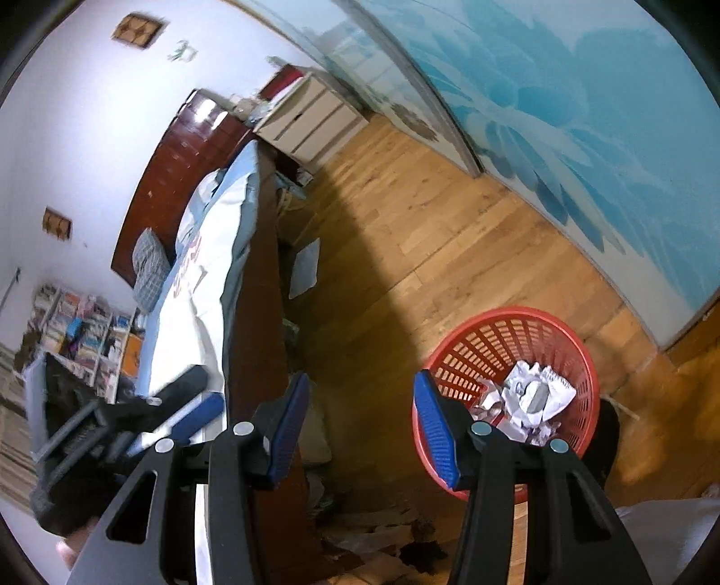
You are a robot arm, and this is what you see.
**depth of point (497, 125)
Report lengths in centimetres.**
approx. 46.6 cm

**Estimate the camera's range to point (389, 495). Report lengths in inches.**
approx. 23.3 in

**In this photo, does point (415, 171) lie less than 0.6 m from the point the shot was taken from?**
nope

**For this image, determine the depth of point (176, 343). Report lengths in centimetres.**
approx. 44.3 cm

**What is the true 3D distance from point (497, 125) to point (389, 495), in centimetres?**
approx. 92.5 cm

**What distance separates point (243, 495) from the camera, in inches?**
approx. 2.0 in

